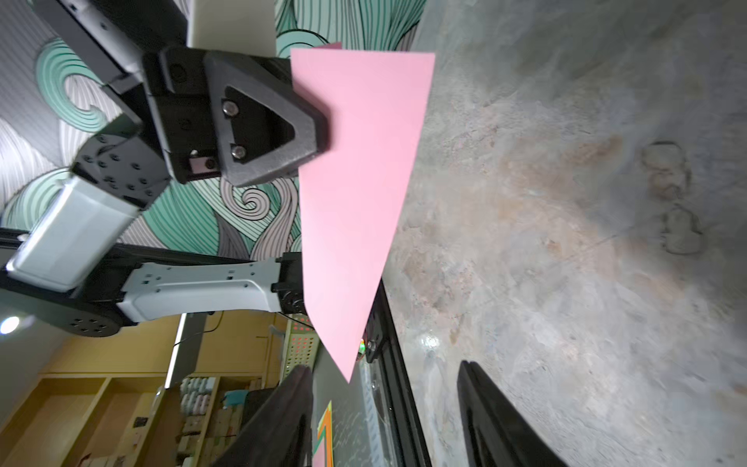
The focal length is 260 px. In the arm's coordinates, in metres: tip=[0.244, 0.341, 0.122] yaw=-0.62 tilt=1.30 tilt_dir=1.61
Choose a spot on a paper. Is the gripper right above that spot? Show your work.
Paper: pixel (355, 181)
Where the gripper would land: (590, 372)
Error right in the image ≈ 0.011 m, after correcting for the viewing angle (in raw pixels, the point is left of the landing spot)
Error up in the image ≈ 0.068 m
Image right, in the arm's axes = (cos(yaw), sin(yaw)) = (cos(-0.62), sin(-0.62)) = (0.814, -0.581)
Image up, in the arm's axes = (-sin(yaw), cos(yaw)) = (0.581, 0.814)
Move = error right × image right + error up × image up = 0.011 × (0.814, -0.581) + 0.068 × (0.581, 0.814) = (0.048, 0.049) m
New position = tip + move = (0.244, 0.341) + (0.048, 0.049) = (0.292, 0.390) m
Distance to move = √(0.048² + 0.049²) = 0.069 m
Lined up (within 0.02 m)? 0.069 ≥ 0.02, so no
